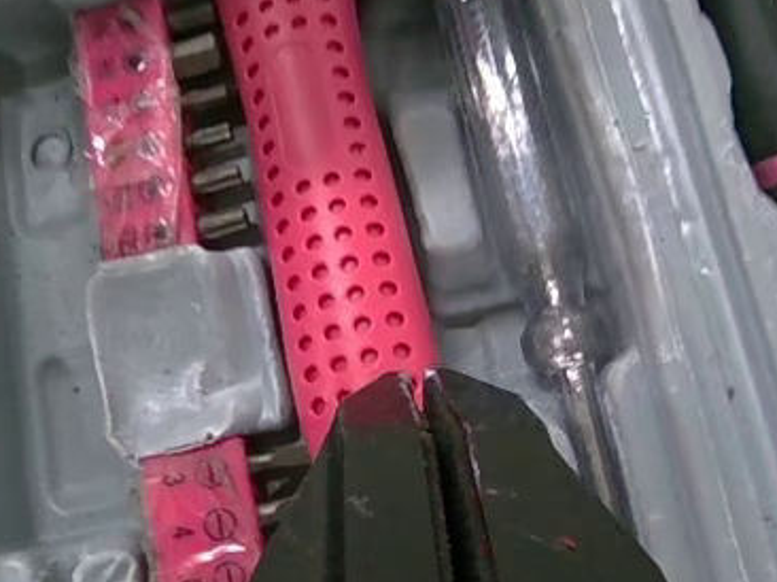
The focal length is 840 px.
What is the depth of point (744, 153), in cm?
11.8
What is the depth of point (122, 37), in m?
0.138
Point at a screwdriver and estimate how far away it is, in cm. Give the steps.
Position in the image: (536, 230)
Opposite edges: (497, 244), (579, 223)
Span in the image = sqrt((579 - 497)^2 + (244 - 223)^2) = 85 px
Real span ≈ 1.2 cm
Depth = focal length * real span / span in the image = 840 * 1.2 / 85 = 11.9 cm
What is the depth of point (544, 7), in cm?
12.6
